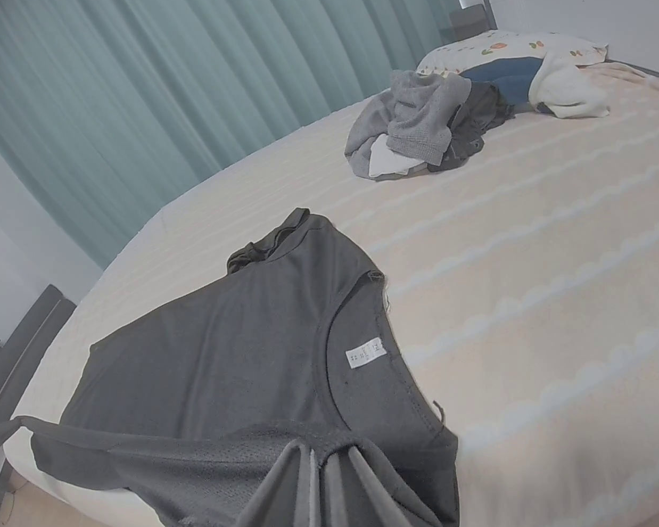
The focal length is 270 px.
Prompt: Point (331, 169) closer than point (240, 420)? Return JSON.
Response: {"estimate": false}

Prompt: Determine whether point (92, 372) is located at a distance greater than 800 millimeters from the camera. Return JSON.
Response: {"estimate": false}

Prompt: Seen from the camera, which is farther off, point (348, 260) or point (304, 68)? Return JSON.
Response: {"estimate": "point (304, 68)"}

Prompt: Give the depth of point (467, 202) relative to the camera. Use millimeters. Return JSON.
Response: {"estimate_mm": 324}

